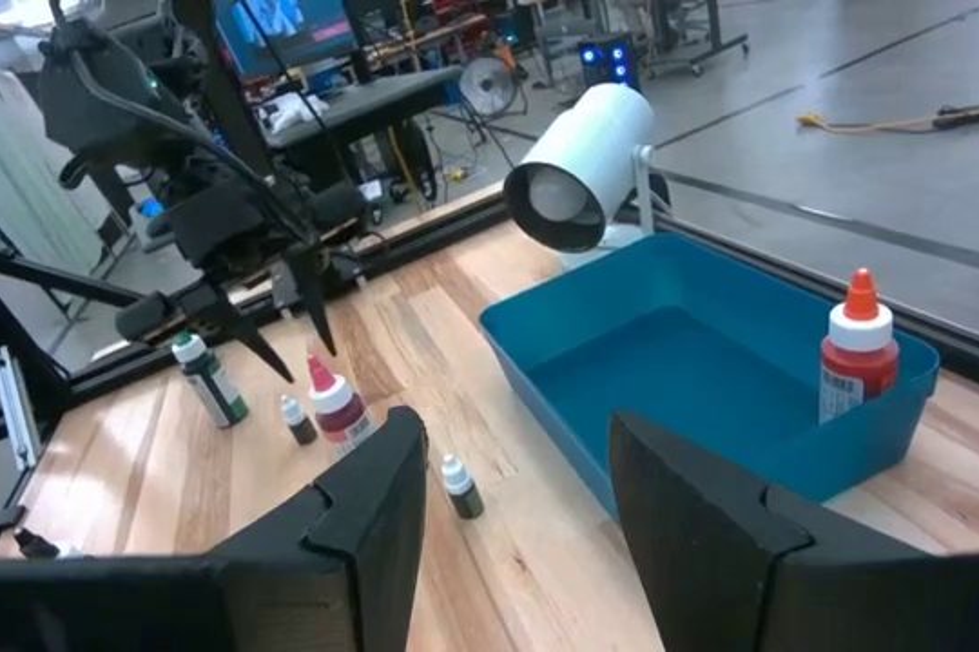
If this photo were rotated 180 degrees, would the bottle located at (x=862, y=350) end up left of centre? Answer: yes
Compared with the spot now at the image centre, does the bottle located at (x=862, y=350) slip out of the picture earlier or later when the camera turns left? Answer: earlier
